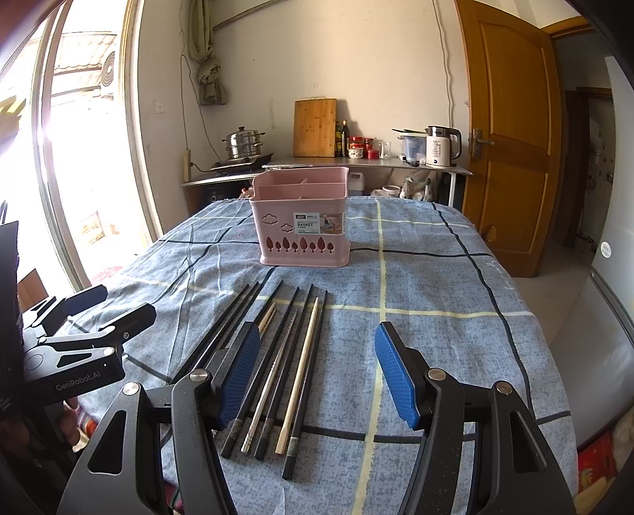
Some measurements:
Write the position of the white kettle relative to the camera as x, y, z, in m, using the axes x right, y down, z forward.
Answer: (0.660, -0.605, 1.080)
